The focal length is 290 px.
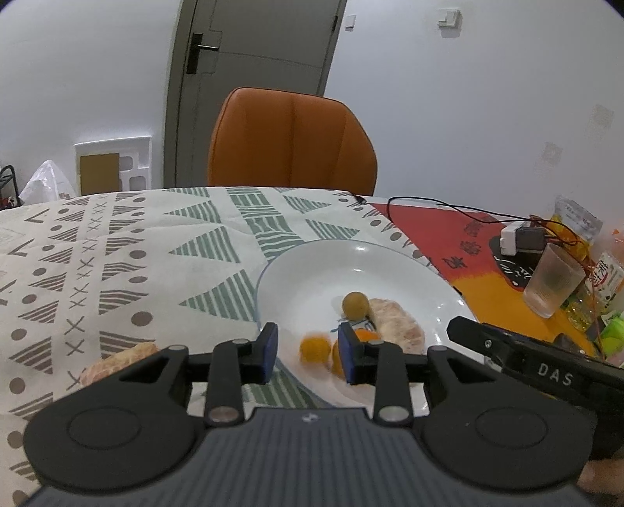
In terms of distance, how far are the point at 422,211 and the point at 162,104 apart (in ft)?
4.494

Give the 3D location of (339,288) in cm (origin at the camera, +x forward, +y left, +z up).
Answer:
(28.4, -3.0, -2.8)

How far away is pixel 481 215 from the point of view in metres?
0.665

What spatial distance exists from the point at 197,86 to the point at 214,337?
1471 millimetres

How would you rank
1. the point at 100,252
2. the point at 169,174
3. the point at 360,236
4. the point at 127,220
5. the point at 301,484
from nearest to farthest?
the point at 301,484, the point at 100,252, the point at 127,220, the point at 360,236, the point at 169,174

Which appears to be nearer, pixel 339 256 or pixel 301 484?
pixel 301 484

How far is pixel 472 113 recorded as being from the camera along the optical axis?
731 mm

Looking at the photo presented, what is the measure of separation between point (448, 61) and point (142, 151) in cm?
146.8

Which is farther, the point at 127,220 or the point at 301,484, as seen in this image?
the point at 127,220

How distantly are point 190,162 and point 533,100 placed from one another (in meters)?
1.573

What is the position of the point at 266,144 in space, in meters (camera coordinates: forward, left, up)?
(0.653, 0.102, 0.278)

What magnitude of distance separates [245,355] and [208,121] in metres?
1.560

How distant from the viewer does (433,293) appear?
11.00 inches

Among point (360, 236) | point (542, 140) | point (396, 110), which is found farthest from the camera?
point (396, 110)

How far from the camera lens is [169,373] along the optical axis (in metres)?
0.074

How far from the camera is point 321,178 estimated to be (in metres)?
0.771

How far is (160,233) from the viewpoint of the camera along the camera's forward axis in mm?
305

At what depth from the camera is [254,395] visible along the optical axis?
18.0cm

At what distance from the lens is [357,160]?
0.751 m

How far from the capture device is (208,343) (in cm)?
20.8

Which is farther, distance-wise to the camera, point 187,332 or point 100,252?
point 100,252

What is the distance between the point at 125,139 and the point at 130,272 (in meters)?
1.380

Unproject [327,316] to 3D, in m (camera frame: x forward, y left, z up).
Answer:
(0.256, -0.016, -0.050)
